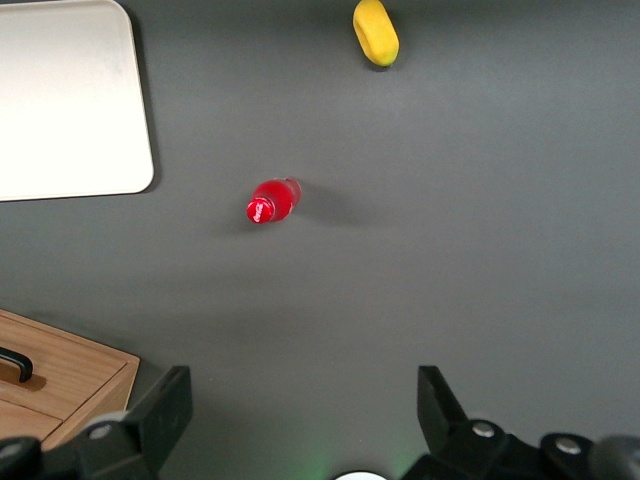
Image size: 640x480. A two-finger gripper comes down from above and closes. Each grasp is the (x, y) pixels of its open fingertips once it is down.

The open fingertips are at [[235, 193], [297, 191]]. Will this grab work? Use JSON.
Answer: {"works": false, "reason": "slips"}

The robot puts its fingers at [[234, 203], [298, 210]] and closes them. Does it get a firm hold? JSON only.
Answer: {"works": true}

